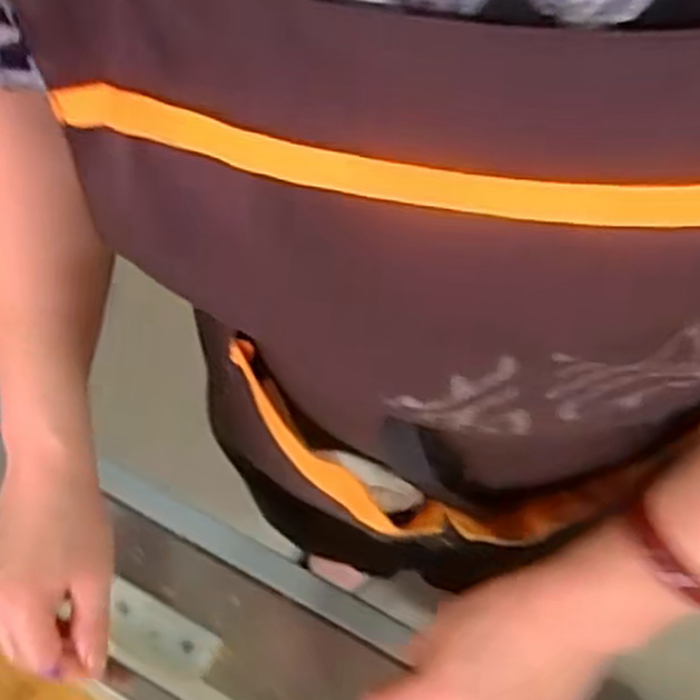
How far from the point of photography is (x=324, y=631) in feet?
1.882

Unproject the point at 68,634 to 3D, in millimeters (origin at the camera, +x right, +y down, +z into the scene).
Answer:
(-160, 162, 469)

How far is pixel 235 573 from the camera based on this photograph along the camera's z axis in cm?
56.8

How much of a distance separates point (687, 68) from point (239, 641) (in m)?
0.451

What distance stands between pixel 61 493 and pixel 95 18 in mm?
287

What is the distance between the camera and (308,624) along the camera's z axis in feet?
1.878

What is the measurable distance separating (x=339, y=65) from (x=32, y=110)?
27.2 cm

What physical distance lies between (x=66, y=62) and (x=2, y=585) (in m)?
0.305

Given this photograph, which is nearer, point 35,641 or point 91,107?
point 91,107

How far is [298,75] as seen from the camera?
0.740 feet

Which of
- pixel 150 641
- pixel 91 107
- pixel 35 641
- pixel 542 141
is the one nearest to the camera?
pixel 542 141

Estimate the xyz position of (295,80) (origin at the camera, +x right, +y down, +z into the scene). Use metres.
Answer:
(-0.015, -0.066, 0.227)

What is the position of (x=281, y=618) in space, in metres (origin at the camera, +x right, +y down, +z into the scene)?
(-0.047, 0.179, 0.569)

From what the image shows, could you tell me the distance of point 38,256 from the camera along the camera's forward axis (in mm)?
447

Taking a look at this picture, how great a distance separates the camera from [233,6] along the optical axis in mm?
222

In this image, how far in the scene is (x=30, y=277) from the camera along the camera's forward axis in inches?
17.56

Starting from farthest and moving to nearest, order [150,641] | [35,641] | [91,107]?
[150,641] → [35,641] → [91,107]

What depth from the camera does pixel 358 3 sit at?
211mm

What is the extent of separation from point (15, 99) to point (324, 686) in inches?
15.56

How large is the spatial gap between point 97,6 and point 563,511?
0.357 metres

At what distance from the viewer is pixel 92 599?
46.2 centimetres

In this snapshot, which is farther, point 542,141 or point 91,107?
point 91,107
